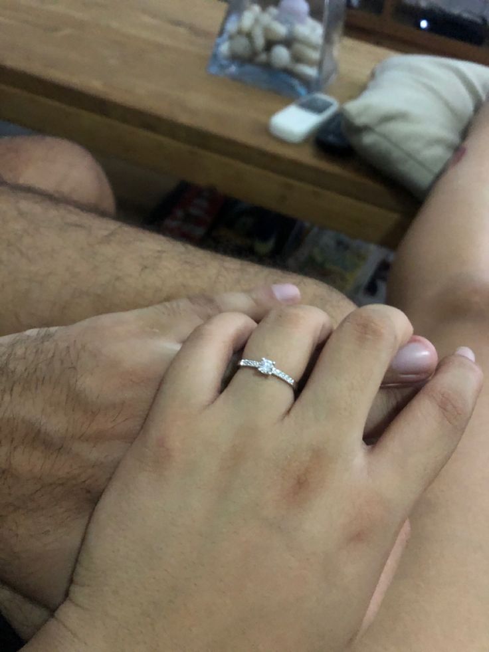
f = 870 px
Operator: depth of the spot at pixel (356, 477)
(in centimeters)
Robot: Around 70.4 cm.
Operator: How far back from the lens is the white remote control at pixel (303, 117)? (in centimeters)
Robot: Roughly 136.5 cm.
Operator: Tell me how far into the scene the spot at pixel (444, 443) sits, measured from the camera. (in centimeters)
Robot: It's 72.9 cm away.
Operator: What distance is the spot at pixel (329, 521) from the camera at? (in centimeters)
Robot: Looks like 69.4 cm.
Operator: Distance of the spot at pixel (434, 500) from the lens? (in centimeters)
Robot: I'd estimate 81.9 cm.
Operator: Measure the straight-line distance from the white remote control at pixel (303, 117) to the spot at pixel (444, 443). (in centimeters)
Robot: Just about 76.8 cm.
